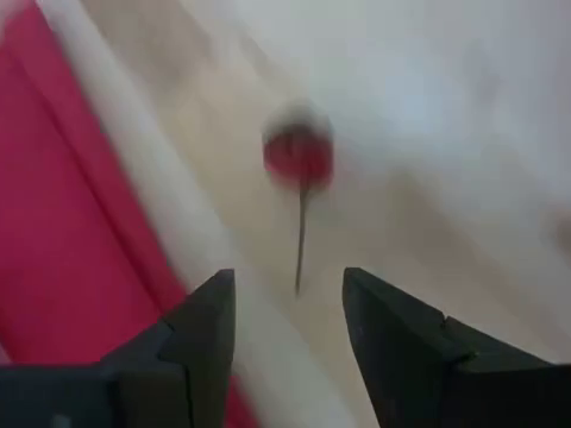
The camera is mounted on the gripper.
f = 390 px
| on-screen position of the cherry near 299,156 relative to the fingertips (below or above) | above |
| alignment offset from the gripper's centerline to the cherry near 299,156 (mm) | right: 4 / up: 31 |
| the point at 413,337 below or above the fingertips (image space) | below |
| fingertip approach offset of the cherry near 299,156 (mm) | 23 |
